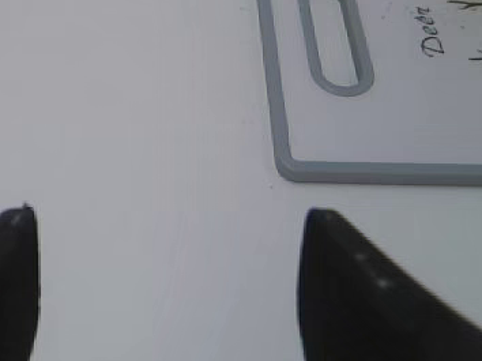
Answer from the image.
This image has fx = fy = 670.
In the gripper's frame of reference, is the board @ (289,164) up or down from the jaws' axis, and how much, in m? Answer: You'd move 0.106 meters down.
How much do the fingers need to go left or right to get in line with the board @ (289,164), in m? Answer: It's 0.073 meters right.
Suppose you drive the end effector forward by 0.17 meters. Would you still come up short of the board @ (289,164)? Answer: Yes
